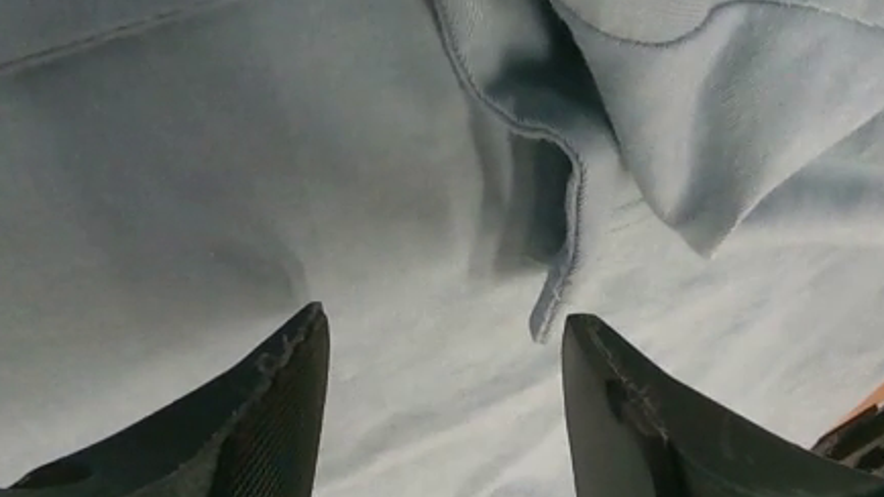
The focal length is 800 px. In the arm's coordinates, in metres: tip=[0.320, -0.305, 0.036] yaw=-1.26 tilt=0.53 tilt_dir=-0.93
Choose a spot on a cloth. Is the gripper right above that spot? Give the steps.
Cloth: pixel (695, 37)
Spot straight below the gripper: (404, 261)
Offset right in the picture ≈ 0.037 m
Offset up in the picture ≈ 0.053 m
Picture right, in the arm's axes = (cos(yaw), sin(yaw)) = (cos(-1.26), sin(-1.26)) = (0.306, -0.952)
Picture up, in the arm's axes = (-sin(yaw), cos(yaw)) = (0.952, 0.306)
Move = offset right × picture right + offset up × picture up = 0.037 × (0.306, -0.952) + 0.053 × (0.952, 0.306) = (0.062, -0.019) m
Goal = tip + move = (0.320, -0.305) + (0.062, -0.019) = (0.382, -0.324) m
Length of the move = √(0.062² + (-0.019)²) = 0.065 m
Lined up (within 0.02 m)? 0.065 ≥ 0.02, so no
